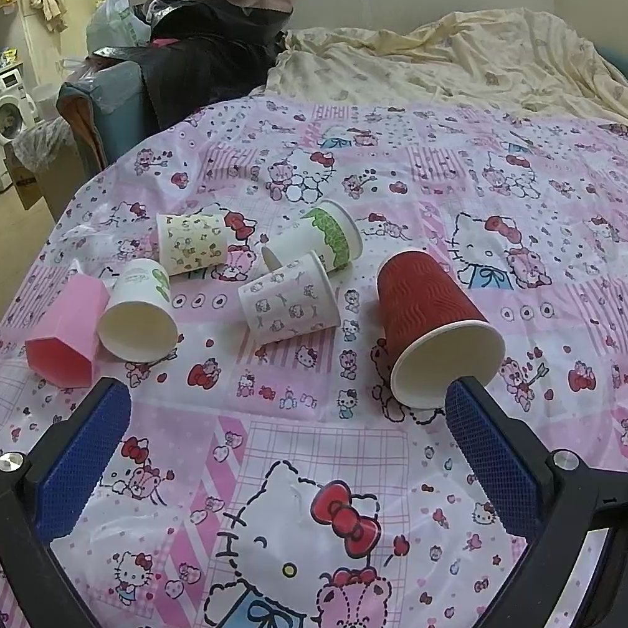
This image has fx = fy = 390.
1. A vertical line sweeps across the photo from right to left. Which does it reach last, the red ribbed cup seen at (x=433, y=318) or the green-banded cup seen at (x=315, y=236)?
the green-banded cup
2. If the image were rotated 180 degrees in its own plane, which side of the pink faceted cup seen at (x=65, y=330) would the yellow-print cup seen at (x=193, y=242) be on, left or right?
left
3. Suppose a fan blew on the white paper cup seen at (x=137, y=311) from the side that faces the centre of the picture. Which way would it get pushed, left or right?
left
4. Suppose the red ribbed cup seen at (x=433, y=318) is dragged straight away from the white paper cup seen at (x=137, y=311). Which way does it move in the camera's view, right or left?
right
5. If you're looking at the pink faceted cup seen at (x=65, y=330) in the image and want to look at the yellow-print cup seen at (x=193, y=242) next, which way do you shift your gaze, right or left?
right
